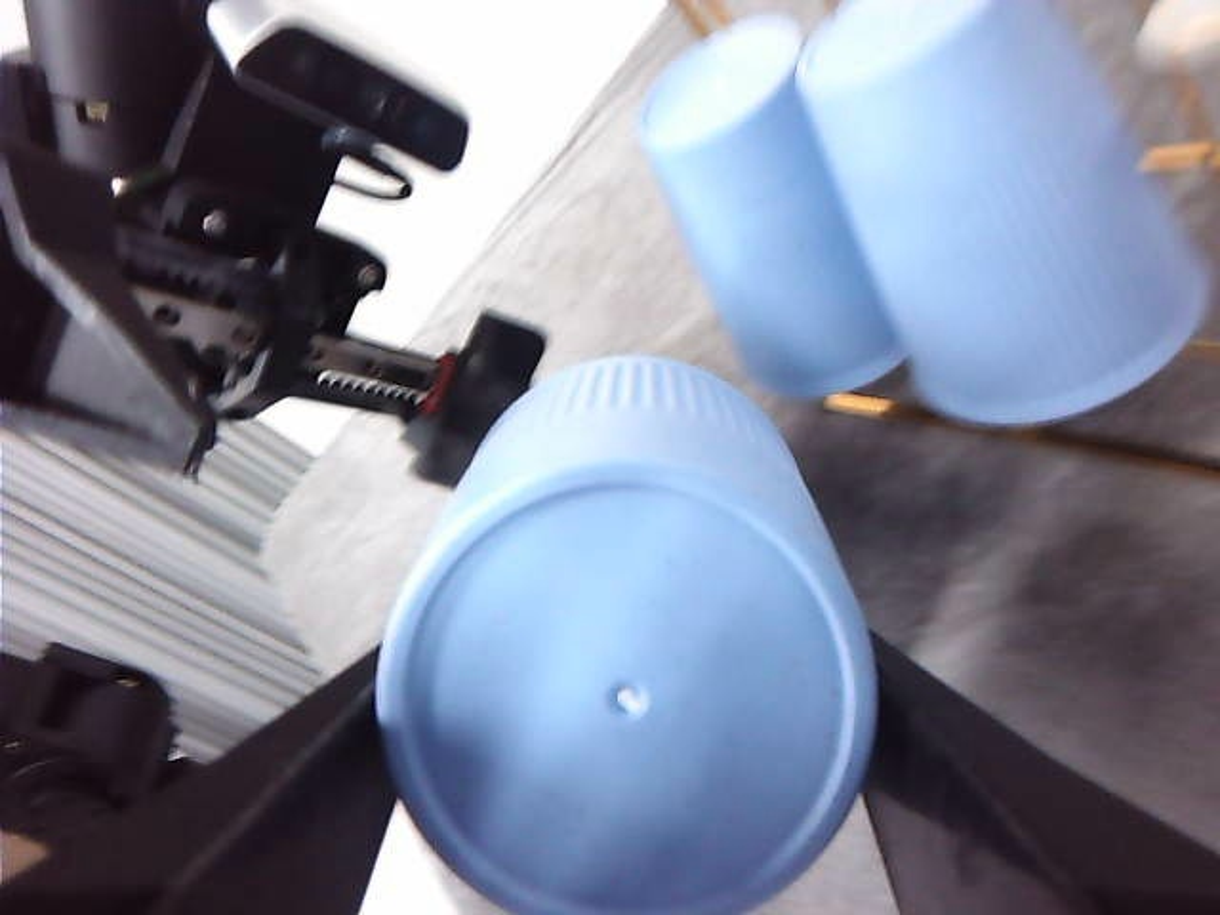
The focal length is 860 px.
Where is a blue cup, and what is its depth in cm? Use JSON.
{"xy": [731, 143], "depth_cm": 24.9}
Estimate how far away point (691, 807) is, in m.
0.10
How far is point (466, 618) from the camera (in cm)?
9.3
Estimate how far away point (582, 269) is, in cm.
64.3
